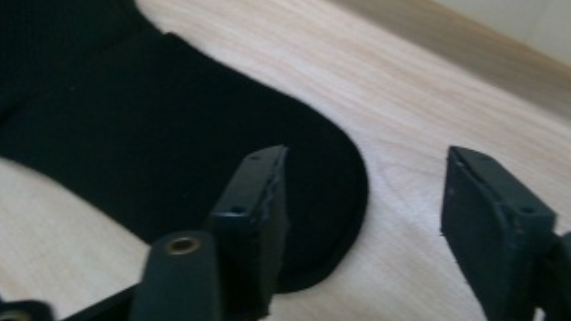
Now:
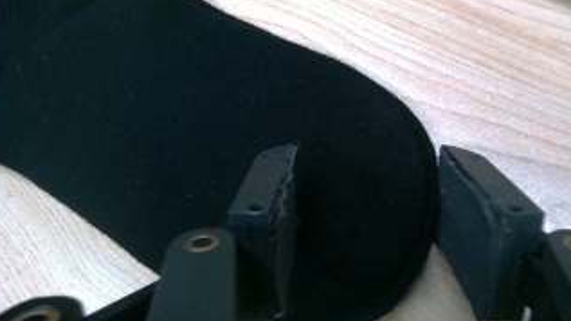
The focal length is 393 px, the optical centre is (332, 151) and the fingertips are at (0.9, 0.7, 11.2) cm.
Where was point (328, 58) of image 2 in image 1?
[292, 97]
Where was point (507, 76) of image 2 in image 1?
[416, 115]
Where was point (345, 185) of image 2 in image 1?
[300, 188]
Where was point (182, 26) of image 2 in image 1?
[182, 68]
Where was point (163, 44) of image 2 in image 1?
[166, 81]
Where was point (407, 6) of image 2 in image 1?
[351, 61]
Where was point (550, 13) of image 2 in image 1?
[448, 71]
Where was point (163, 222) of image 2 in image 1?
[165, 214]
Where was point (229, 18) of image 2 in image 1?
[219, 64]
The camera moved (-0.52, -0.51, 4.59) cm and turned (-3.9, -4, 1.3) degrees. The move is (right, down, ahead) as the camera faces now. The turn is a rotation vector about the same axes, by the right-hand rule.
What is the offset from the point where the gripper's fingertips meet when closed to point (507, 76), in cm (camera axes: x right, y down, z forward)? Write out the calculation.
Match in image 1: (416, 115)
Lens distortion: small
With the camera's turn undone = (416, 115) rotated by (3.9, 4, -1.3) degrees = (445, 85)
Shift in x = 445 - 507 = -62 px
Pixels from centre = 445 - 332 = 113 px
Depth = (focal length · move right - pixels from centre · move ahead) / shift = (393 · (-0.52) - 113 · 4.59) / (-62) = (-204.36 - 518.67) / (-62) = -723.03 / (-62) = 11.7 cm
Right of the camera = (x - centre x) · depth / focal length = (507 - 332) · 11.7 / 393 = 5.2 cm
Down from the camera = (y - centre y) · depth / focal length = (76 - 151) · 11.7 / 393 = -2.2 cm
From the fingertips = (right, down, depth) - fingertips = (5.2, -2.2, 11.7) - (0.9, 0.7, 11.2) = (4.3, -2.9, 0.5) cm
Between the fingers? no
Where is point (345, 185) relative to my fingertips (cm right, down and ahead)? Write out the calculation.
Match in image 1: (300, 188)
Lens distortion: small
With the camera's turn undone = (300, 188) rotated by (3.9, 4, -1.3) degrees = (328, 161)
Shift in y = 161 - 185 = -24 px
Pixels from centre = 161 - 151 = 10 px
Depth = (focal length · move down - pixels from centre · move ahead) / shift = (393 · (-0.51) - 10 · 4.59) / (-24) = (-200.43 - 45.9) / (-24) = -246.33 / (-24) = 10.3 cm
Right of the camera = (x - centre x) · depth / focal length = (345 - 332) · 10.3 / 393 = 0.3 cm
Down from the camera = (y - centre y) · depth / focal length = (185 - 151) · 10.3 / 393 = 0.9 cm
From the fingertips = (right, down, depth) - fingertips = (0.3, 0.9, 10.3) - (0.9, 0.7, 11.2) = (-0.6, 0.2, -0.9) cm
Between the fingers? yes
